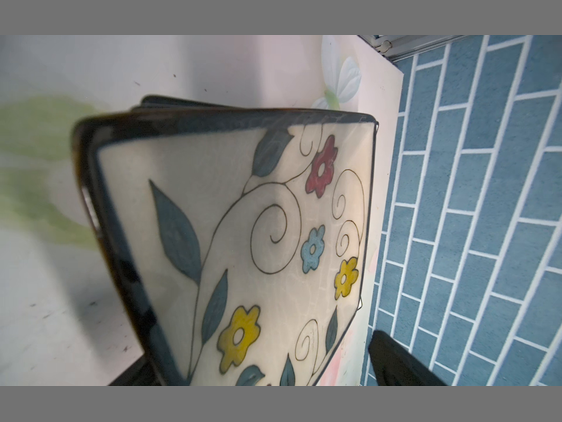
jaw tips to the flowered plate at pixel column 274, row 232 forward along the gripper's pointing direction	4.5 centimetres
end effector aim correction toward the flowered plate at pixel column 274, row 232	Right: 0.2 centimetres, up: 3.0 centimetres
